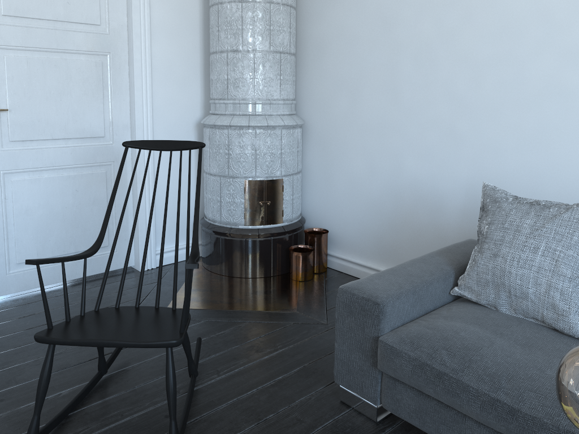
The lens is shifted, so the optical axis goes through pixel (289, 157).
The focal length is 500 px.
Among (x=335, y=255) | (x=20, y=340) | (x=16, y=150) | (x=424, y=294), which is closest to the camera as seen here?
(x=424, y=294)

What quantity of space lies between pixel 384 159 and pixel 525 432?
1917 millimetres

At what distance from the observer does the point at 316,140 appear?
141 inches

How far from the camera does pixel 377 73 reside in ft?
10.3

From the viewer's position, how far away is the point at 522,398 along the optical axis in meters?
1.45

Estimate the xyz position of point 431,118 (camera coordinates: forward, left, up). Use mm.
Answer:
(2880, -823, 227)

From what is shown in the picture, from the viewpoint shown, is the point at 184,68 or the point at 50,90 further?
the point at 184,68

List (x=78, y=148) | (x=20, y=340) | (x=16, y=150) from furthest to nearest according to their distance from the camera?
(x=78, y=148), (x=16, y=150), (x=20, y=340)

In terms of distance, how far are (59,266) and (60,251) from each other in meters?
0.09

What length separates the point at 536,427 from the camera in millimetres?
1372

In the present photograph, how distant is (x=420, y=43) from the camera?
2.90 meters

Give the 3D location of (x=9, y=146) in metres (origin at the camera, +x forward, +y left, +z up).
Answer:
(2.91, 1.64, 0.06)

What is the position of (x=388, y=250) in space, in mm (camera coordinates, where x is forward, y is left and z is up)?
(3183, -634, -591)

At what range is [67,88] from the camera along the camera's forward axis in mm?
3093

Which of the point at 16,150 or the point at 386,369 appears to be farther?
the point at 16,150

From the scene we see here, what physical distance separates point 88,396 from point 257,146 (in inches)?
68.3

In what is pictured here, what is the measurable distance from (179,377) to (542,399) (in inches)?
56.2

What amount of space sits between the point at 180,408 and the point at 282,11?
2401mm

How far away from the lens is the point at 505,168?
8.47 feet

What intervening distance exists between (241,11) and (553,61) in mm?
1847

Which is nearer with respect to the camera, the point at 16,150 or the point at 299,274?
the point at 16,150

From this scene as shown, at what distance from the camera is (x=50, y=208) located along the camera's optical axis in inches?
122

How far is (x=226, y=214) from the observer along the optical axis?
3352 millimetres
